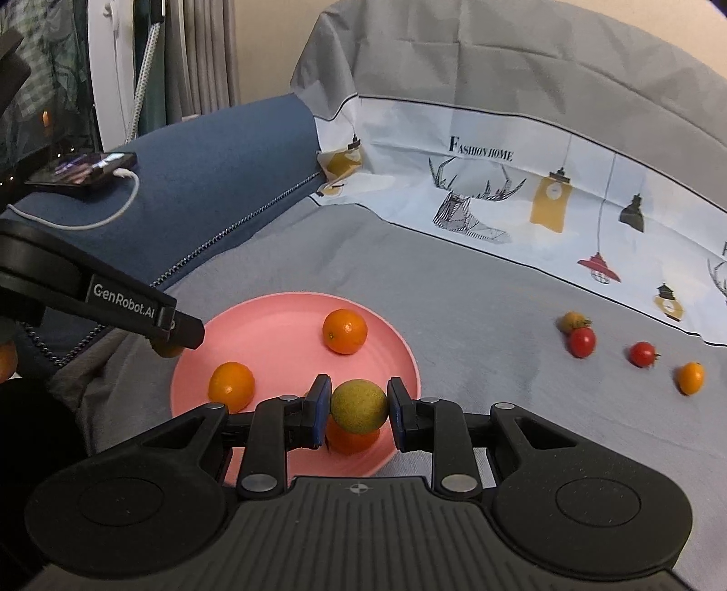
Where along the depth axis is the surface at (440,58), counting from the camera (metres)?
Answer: 0.461 metres
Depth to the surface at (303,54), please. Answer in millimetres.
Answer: 548 millimetres
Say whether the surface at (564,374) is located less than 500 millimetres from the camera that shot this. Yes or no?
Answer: Yes
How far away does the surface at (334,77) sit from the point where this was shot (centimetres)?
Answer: 51.6 centimetres
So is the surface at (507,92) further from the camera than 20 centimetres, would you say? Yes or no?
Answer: Yes
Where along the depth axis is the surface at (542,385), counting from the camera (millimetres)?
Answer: 277 millimetres
